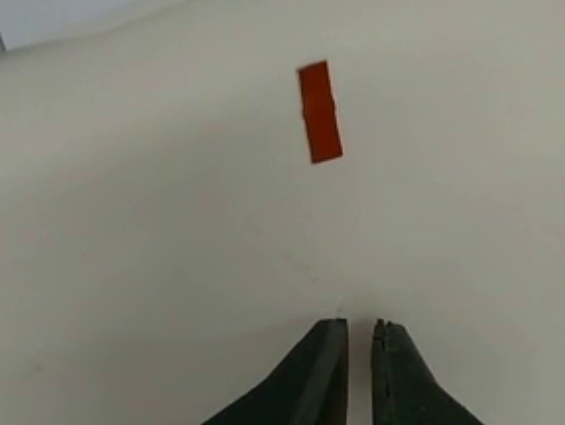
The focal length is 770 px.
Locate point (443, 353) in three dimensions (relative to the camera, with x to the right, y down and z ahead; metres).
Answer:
(0.031, 0.027, 0.146)

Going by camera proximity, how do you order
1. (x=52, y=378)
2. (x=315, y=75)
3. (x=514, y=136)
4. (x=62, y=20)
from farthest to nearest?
(x=62, y=20) → (x=52, y=378) → (x=315, y=75) → (x=514, y=136)

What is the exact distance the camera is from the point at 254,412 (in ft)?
0.322

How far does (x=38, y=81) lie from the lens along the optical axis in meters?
0.201

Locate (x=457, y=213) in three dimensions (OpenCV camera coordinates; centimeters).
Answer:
(3.3, 0.0, 14.3)

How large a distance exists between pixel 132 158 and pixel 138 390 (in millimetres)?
51

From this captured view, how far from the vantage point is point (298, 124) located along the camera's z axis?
15.8 cm

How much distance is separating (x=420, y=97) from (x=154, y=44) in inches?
2.75

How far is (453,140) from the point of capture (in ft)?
0.474

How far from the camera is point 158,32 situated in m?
0.190

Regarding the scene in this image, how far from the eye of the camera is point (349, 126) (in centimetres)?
15.4

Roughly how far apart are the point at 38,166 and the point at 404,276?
0.091 metres

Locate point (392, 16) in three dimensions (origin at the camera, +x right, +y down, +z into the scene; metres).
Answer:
(0.023, -0.040, 0.157)

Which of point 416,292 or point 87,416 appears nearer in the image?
point 416,292

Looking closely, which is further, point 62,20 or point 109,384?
point 62,20

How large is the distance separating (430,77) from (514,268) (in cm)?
4.0

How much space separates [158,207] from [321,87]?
0.143ft

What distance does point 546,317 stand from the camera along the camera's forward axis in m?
0.138

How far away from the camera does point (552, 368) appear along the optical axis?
0.139 meters

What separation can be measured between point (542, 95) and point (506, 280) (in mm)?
35

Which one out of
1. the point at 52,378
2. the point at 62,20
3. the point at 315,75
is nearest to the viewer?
the point at 315,75

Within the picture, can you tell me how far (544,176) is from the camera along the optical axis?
137 mm

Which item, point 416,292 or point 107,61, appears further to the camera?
point 107,61
